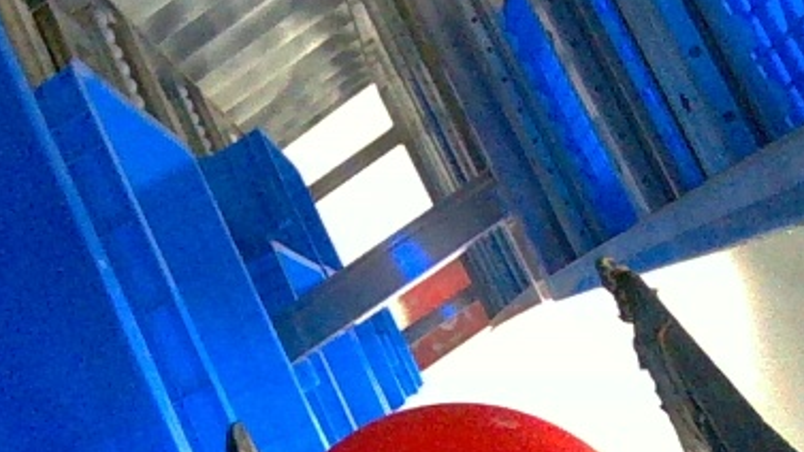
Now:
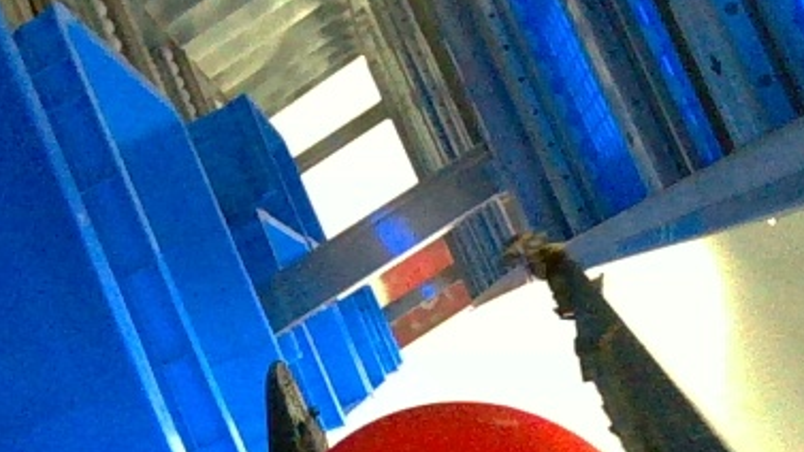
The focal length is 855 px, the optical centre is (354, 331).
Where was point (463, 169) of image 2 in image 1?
[471, 194]
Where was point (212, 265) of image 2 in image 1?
[229, 298]
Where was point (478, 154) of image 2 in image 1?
[484, 180]
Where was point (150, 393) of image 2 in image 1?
[170, 425]
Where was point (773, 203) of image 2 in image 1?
[732, 233]
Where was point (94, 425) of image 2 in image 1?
out of view
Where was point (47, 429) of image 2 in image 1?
out of view
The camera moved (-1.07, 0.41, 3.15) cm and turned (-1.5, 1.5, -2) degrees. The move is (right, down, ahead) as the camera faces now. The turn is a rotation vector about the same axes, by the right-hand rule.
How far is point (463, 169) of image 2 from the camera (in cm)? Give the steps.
In image 1: (471, 194)
Lens distortion: small
Corrected for the turn = (471, 194) rotated by (1.5, -1.5, 2) degrees = (454, 175)
Disparity in x = 454 - 463 = -9 px, too small to triangulate
Estimated depth: about 102.1 cm
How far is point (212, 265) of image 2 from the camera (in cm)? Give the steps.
In image 1: (229, 298)
Lens distortion: small
Corrected for the turn = (229, 298) rotated by (1.5, -1.5, 2) degrees = (207, 271)
Disparity in y = 271 - 265 = 6 px, too small to triangulate
Estimated depth: about 93.7 cm
